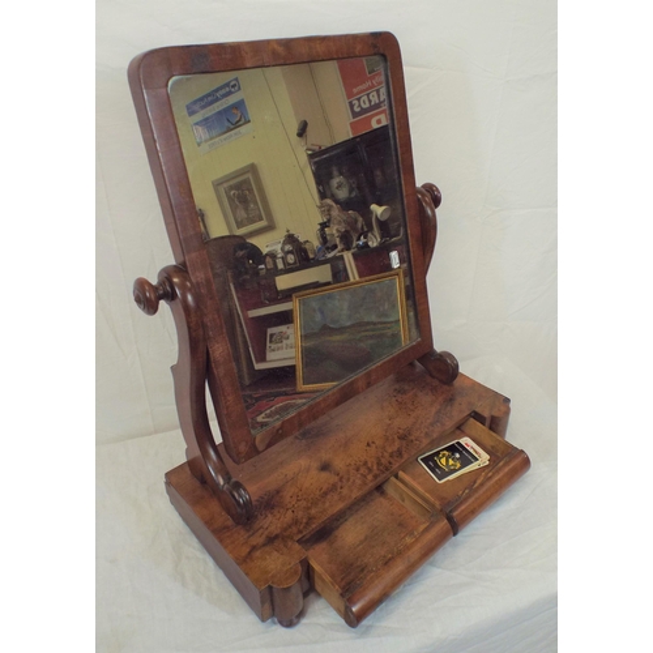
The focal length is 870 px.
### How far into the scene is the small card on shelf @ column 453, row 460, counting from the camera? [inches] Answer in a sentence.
It's about 42.8 inches away.

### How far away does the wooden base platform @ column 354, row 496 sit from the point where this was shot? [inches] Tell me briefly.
Close to 39.9 inches.

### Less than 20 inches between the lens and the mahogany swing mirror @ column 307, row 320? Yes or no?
No.

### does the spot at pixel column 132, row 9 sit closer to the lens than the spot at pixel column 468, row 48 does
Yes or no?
Yes.

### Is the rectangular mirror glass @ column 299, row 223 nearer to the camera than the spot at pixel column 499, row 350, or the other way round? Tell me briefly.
The rectangular mirror glass @ column 299, row 223.

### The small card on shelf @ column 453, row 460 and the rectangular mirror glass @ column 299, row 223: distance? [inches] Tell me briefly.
Somewhere around 14.0 inches.

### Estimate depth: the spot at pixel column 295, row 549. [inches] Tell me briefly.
Depth: 37.7 inches.

